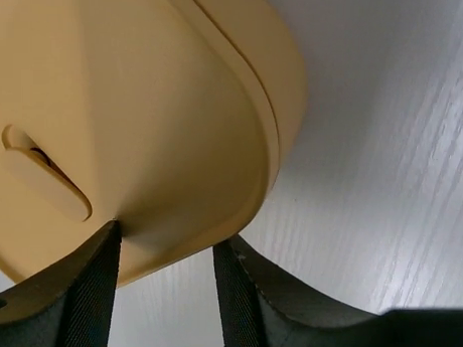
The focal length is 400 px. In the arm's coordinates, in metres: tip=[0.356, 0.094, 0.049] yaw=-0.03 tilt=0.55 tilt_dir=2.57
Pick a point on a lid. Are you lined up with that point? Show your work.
Lid: pixel (100, 102)
Where the gripper would land: (165, 223)
Error right in the image ~ -0.014 m
Error up in the image ~ 0.052 m
Image right, in the arm's axes = (cos(yaw), sin(yaw)) = (cos(-0.03), sin(-0.03)) = (1.000, -0.030)
Image up, in the arm's axes = (-sin(yaw), cos(yaw)) = (0.030, 1.000)
Move = error right * image right + error up * image up = -0.014 * (1.000, -0.030) + 0.052 * (0.030, 1.000) = (-0.012, 0.052) m
New position = tip + move = (0.356, 0.094) + (-0.012, 0.052) = (0.344, 0.146) m
Distance to move = sqrt((-0.012)**2 + 0.052**2) = 0.053 m
Lined up (within 0.02 m)? 0.053 >= 0.02, so no
